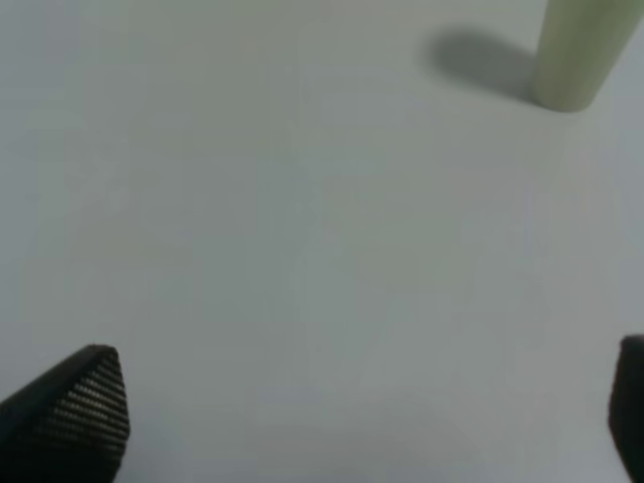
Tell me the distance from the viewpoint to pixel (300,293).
323 millimetres
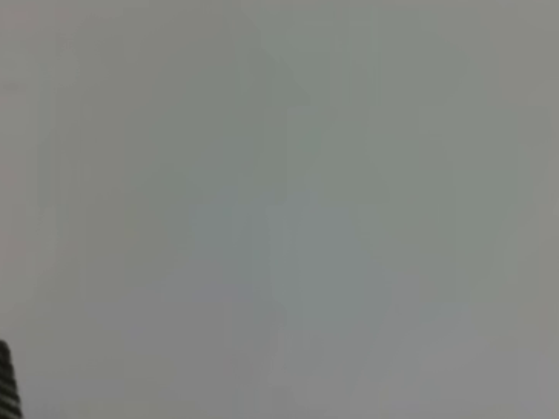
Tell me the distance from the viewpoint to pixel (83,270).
381 millimetres
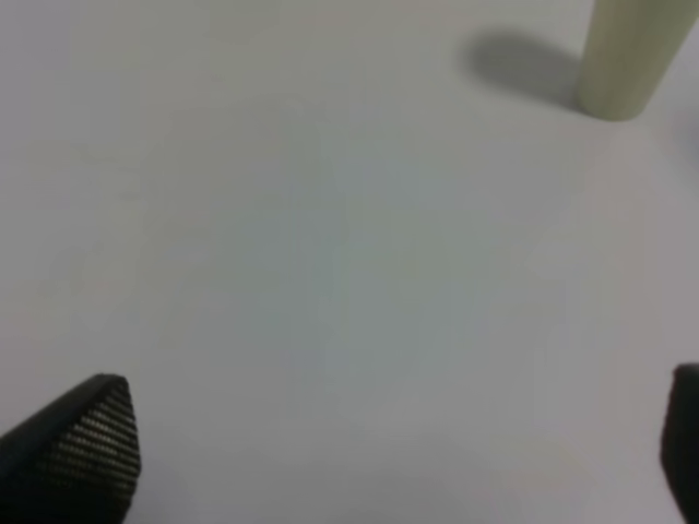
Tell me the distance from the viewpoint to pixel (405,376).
303 millimetres
